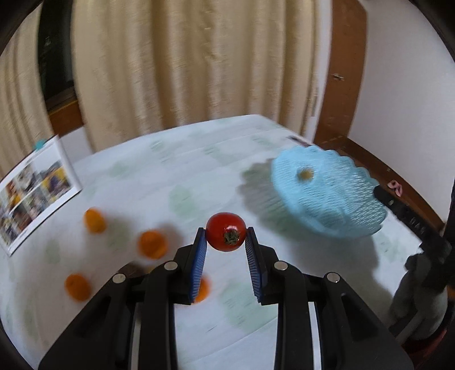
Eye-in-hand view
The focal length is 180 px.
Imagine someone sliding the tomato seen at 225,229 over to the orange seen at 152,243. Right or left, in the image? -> left
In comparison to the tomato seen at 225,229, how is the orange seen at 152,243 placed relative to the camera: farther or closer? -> farther
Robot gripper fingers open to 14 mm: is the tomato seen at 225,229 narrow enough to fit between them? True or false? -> false
